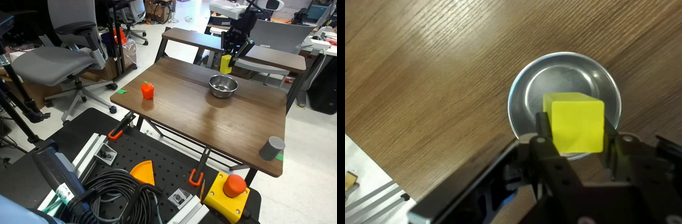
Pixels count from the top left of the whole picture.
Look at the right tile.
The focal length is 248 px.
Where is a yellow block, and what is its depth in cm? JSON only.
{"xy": [577, 128], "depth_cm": 14.9}
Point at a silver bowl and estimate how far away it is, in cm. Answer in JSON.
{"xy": [560, 78], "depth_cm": 30.2}
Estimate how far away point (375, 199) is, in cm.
99.8
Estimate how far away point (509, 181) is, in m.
0.119
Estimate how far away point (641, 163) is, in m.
0.101
